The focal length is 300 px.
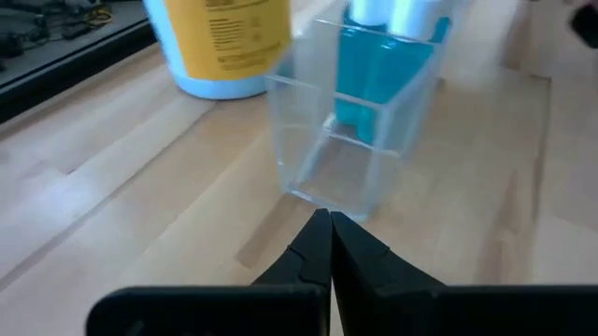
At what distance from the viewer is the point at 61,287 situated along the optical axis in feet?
0.477

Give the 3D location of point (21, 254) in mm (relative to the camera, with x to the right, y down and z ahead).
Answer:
(-147, 44, 157)

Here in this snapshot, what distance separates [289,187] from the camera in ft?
0.605

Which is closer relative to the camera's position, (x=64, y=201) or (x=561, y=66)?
(x=64, y=201)

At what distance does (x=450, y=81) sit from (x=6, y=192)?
0.333 metres

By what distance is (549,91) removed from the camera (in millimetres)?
247

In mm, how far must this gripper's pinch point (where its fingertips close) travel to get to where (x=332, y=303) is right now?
50

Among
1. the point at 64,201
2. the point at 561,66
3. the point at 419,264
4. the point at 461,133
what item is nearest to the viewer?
the point at 419,264

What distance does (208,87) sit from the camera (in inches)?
9.17

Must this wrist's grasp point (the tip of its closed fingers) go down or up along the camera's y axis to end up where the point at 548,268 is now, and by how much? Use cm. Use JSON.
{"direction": "down", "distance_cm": 2.9}

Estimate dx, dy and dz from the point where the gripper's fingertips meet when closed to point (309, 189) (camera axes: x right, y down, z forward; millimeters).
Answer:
(-5, -8, 74)

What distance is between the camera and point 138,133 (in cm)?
22.0

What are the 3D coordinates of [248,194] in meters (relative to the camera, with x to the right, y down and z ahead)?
(-0.032, 0.014, 0.181)

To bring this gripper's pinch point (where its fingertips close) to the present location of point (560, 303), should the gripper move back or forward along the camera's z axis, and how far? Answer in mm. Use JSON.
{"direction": "back", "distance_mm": 74}

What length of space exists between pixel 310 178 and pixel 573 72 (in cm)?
26.5

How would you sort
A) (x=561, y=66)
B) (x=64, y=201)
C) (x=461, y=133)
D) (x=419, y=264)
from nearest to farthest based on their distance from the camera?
(x=419, y=264)
(x=64, y=201)
(x=461, y=133)
(x=561, y=66)

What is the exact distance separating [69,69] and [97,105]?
0.051 metres

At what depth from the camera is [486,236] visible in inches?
6.30

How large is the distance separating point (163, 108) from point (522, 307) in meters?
0.253

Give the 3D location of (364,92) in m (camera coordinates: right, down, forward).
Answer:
(0.036, -0.045, 0.173)

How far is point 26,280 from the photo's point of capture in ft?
0.486

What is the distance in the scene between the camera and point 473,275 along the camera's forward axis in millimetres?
146

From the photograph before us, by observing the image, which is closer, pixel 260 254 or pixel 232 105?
pixel 260 254

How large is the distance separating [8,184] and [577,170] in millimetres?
360

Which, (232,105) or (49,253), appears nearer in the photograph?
(49,253)

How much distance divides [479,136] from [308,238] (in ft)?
0.604

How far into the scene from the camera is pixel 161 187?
0.186m
